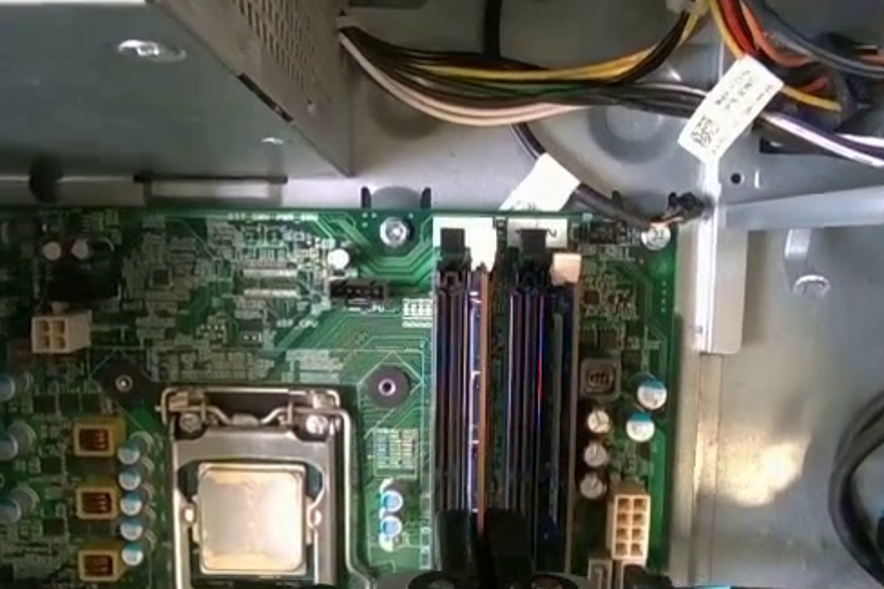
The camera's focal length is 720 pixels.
### Can the hand, opened 6 centimetres, get around the square silver processor?
yep

### Work out how far the motherboard is from the camera's viewpoint. A rough figure will do. Don't use digits.
twenty centimetres

### What is the true 3D distance from the motherboard at (125, 426) to the CPU socket at (263, 472)? A rough figure will do. Don't use digits.
four centimetres

